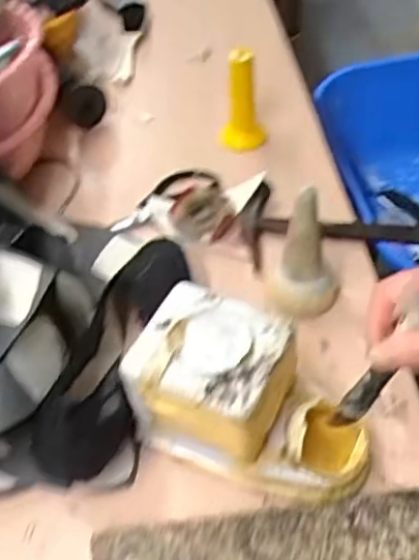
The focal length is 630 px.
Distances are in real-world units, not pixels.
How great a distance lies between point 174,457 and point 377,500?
0.179 meters

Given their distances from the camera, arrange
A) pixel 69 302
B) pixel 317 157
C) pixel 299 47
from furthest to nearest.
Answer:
1. pixel 299 47
2. pixel 317 157
3. pixel 69 302

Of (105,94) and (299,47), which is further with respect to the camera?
(299,47)

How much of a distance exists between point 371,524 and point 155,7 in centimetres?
90.7

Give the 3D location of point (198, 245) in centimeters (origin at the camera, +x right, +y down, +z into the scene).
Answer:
(-1.3, -3.9, 72.8)

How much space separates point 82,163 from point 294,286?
1.338 feet

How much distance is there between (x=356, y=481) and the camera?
0.517 m

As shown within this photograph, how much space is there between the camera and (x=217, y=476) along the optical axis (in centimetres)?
54.4

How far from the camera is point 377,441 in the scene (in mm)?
562

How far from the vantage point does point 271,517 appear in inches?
19.81

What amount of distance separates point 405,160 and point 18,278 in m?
0.838

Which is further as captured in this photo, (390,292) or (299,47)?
(299,47)

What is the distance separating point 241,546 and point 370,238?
36.7cm

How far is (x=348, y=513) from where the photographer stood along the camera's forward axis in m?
0.500

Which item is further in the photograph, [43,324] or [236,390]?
[43,324]

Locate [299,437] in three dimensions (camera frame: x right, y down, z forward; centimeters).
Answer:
(7.4, 13.0, 51.4)

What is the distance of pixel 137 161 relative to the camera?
3.075 feet

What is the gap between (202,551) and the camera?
0.491 meters

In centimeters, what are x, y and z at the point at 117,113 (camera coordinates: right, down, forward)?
(-13.3, -24.1, 93.4)

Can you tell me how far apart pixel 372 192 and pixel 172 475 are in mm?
794

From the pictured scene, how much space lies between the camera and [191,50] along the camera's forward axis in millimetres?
1037

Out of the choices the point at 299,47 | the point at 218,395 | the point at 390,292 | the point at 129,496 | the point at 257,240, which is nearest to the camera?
the point at 390,292

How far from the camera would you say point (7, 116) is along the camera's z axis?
750mm
